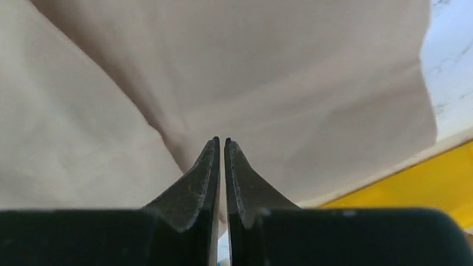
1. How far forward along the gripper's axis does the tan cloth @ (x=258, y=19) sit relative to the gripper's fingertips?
~5.0 centimetres.
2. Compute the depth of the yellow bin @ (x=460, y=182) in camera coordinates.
~26.8 centimetres.
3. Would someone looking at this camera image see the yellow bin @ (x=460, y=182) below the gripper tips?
Yes.
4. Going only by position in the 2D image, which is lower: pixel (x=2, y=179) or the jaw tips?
Pixel (x=2, y=179).
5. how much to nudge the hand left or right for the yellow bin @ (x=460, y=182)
18.8 centimetres right.
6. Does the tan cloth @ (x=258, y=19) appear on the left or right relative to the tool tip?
Right.
